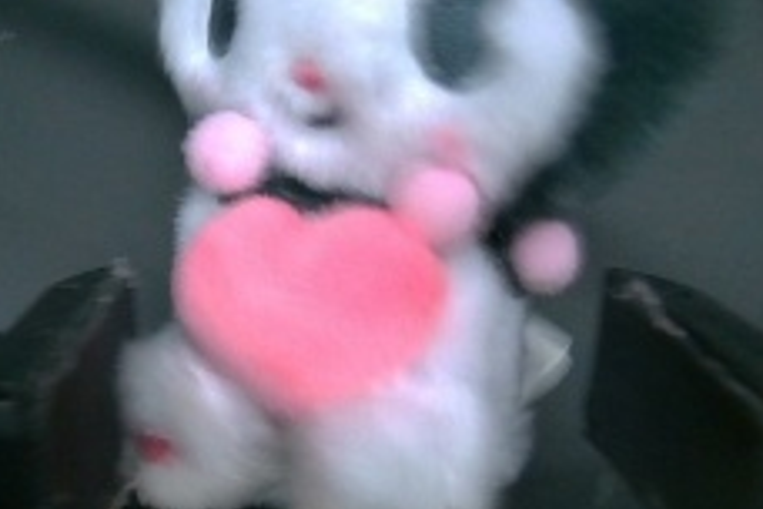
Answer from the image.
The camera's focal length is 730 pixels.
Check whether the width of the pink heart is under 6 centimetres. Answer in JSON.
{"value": true}

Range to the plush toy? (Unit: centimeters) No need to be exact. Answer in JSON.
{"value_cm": 8}

